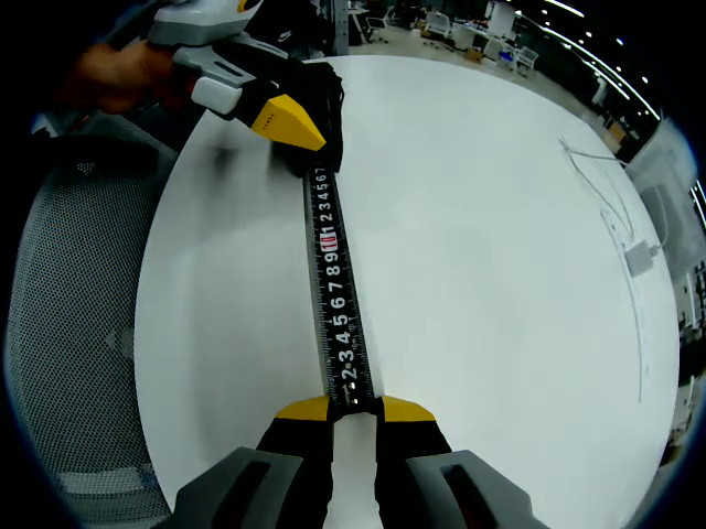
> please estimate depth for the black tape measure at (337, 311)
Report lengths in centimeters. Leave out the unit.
12.0
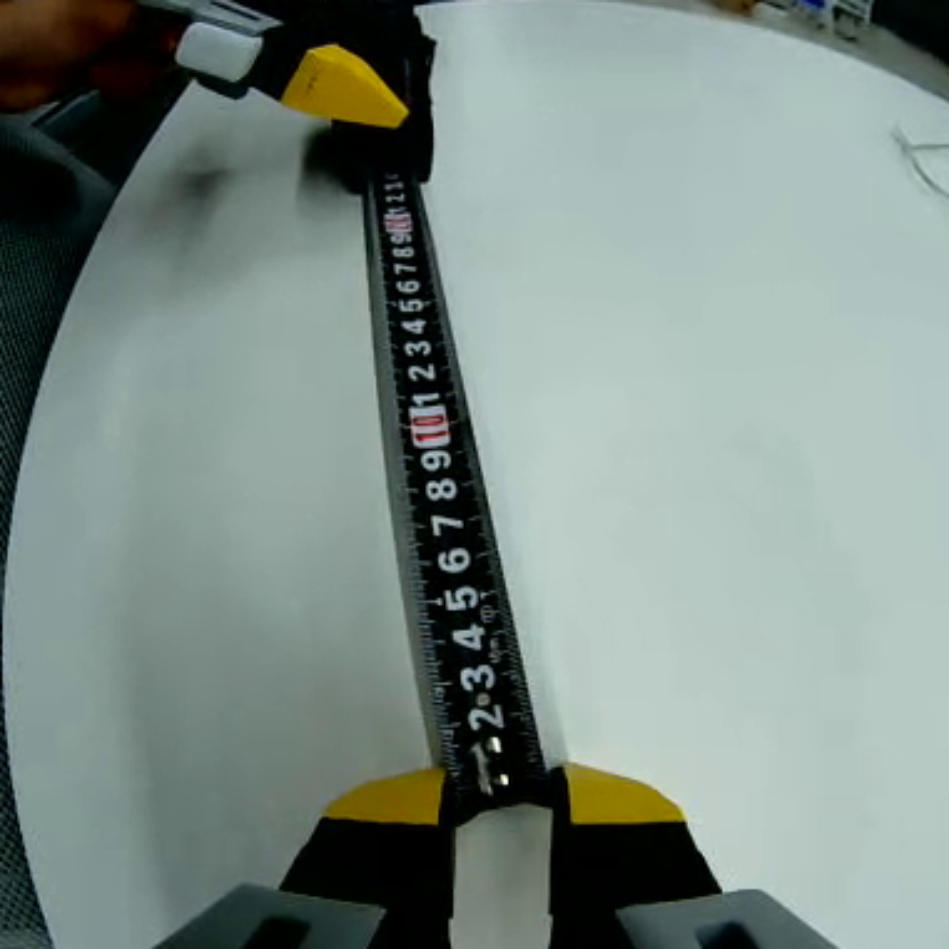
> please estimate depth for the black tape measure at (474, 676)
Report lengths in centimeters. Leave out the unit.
11.2
